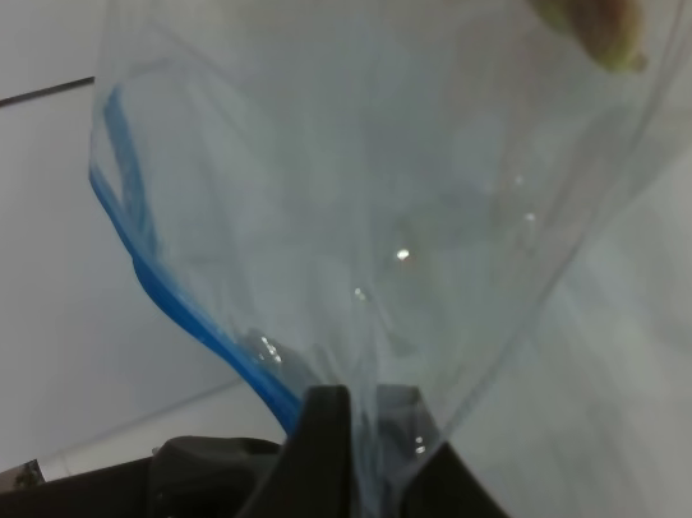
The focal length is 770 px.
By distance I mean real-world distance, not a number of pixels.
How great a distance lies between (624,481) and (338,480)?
0.304 m

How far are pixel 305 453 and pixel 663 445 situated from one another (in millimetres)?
267

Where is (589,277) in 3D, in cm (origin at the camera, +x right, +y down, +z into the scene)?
(10.5, 0.8, 33.5)

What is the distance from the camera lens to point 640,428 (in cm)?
33.2

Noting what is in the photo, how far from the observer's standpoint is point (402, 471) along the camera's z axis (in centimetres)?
9.1

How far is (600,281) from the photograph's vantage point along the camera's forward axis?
1.076 ft

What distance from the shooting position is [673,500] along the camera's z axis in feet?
1.069

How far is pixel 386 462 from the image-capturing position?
0.310 ft

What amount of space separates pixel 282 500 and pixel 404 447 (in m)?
0.018

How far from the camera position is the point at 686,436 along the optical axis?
1.002 ft

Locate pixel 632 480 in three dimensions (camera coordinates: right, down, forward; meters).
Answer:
(0.127, 0.098, 0.349)

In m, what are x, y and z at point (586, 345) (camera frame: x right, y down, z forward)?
(0.108, 0.039, 0.350)

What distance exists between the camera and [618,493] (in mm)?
364

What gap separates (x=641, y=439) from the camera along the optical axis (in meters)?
0.333

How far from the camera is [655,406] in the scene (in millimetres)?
316
